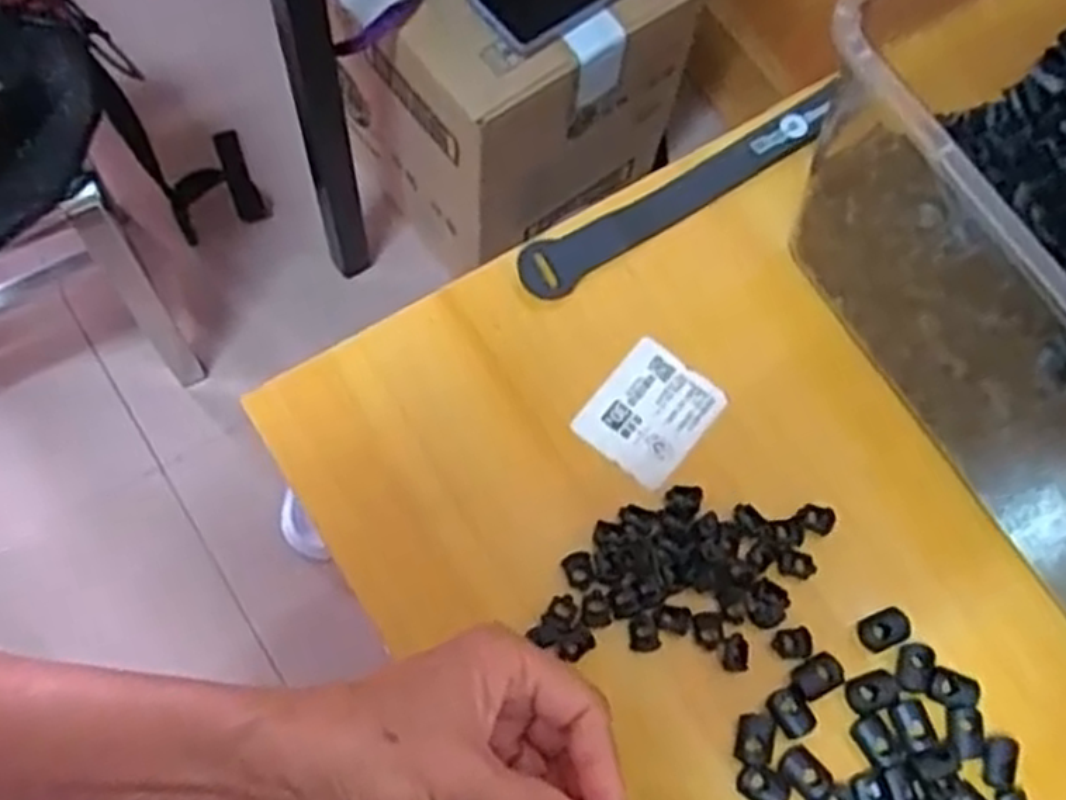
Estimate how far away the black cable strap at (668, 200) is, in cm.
48.4
